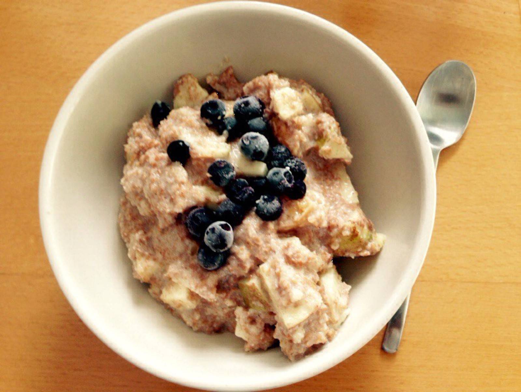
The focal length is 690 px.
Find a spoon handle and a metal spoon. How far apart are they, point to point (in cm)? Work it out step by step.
Spoon handle: pixel (402, 310), depth: about 33.8 cm
Metal spoon: pixel (442, 133), depth: about 36.0 cm
Difference across the image: about 9.2 cm
Depth difference = 36.0 - 33.8 = 2.2 cm
Total distance = sqrt(difference across the image^2 + depth difference^2) = sqrt(9.2^2 + 2.2^2) = 9.5 cm
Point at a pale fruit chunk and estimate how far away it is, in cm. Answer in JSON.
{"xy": [296, 295], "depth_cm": 28.4}
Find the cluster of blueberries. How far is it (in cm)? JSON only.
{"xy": [235, 186], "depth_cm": 29.6}
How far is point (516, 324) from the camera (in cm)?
35.1
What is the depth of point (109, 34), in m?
0.364
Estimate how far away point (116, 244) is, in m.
0.323
